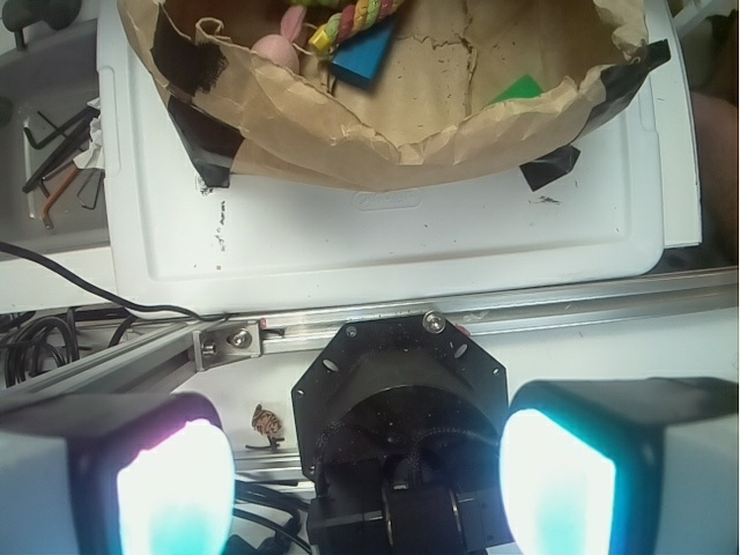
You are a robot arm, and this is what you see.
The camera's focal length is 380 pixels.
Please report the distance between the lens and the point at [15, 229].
About 28.8 cm
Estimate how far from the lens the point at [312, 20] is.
About 25.9 cm
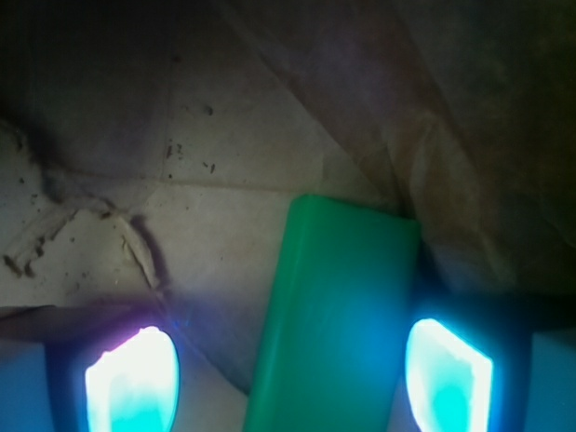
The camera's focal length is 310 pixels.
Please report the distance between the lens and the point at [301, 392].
About 7.2 cm
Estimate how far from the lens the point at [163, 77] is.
About 8.0 cm
